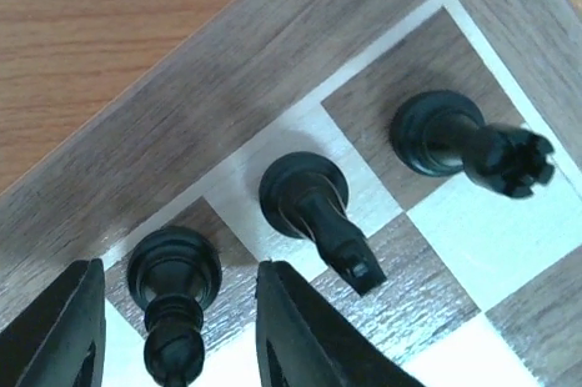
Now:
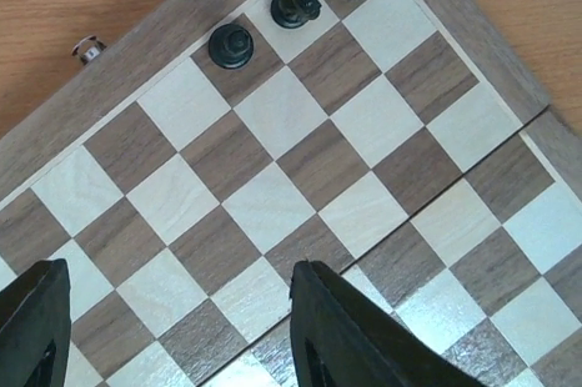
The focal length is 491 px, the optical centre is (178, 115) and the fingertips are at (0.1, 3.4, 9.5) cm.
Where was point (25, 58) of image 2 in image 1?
out of view
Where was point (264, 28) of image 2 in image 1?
[243, 225]
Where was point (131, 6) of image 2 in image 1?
out of view
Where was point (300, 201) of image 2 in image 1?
out of view
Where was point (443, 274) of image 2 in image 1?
out of view
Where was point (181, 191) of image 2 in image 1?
out of view
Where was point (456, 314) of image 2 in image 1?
out of view
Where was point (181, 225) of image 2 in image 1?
out of view
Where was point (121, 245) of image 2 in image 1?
out of view
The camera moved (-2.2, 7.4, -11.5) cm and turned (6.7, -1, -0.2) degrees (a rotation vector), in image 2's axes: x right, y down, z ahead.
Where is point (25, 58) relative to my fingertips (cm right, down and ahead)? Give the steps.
Same point in image 1: out of view, so can't triangulate
Depth ≈ 24.1 cm
Right of the camera = (x − centre x) × depth ÷ focal length = (25 − 178) × 24.1 ÷ 491 = -7.5 cm
Down from the camera = (y − centre y) × depth ÷ focal length = (58 − 115) × 24.1 ÷ 491 = -2.8 cm
From the fingertips = (right, down, depth) − fingertips = (-7.5, -2.8, 24.1) − (0.1, 3.4, 9.5) = (-7.6, -6.2, 14.6) cm
Would closing now pinch that exact spot? no
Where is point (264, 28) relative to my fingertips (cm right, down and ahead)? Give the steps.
Same point in image 1: (243, 225)
Lens distortion: small
Without the rotation = (243, 225) rotated by (-6.7, 1, 0.2) degrees = (254, 288)
Disparity in y = 288 − 28 = 260 px
Pixels from centre = 288 − 115 = 173 px
Depth = (focal length × move down − pixels from centre × move ahead) ÷ disparity = (491 × 7.4 − 173 × (-11.5)) ÷ 260 = (3633.4 − (-1989.5)) ÷ 260 = 5622.9 ÷ 260 = 21.6 cm
Right of the camera = (x − centre x) × depth ÷ focal length = (264 − 178) × 21.6 ÷ 491 = 3.8 cm
Down from the camera = (y − centre y) × depth ÷ focal length = (28 − 115) × 21.6 ÷ 491 = -3.8 cm
From the fingertips = (right, down, depth) − fingertips = (3.8, -3.8, 21.6) − (0.1, 3.4, 9.5) = (3.7, -7.2, 12.1) cm
Would closing now pinch that exact spot? no
